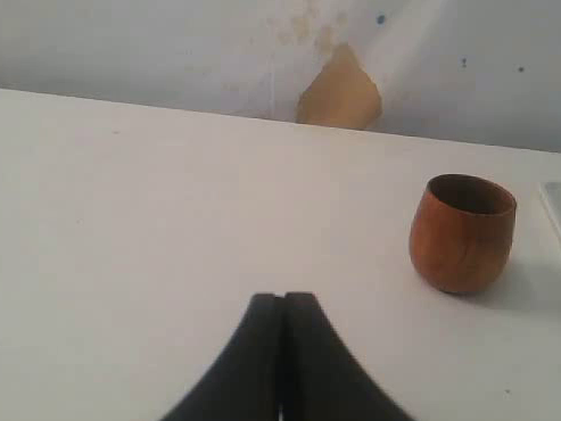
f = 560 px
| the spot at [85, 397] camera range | 0.334 metres |
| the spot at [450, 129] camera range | 0.749 metres |
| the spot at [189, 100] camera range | 0.762 metres |
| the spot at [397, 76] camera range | 0.712 metres |
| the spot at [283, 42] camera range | 0.701 metres |
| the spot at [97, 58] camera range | 0.739 metres |
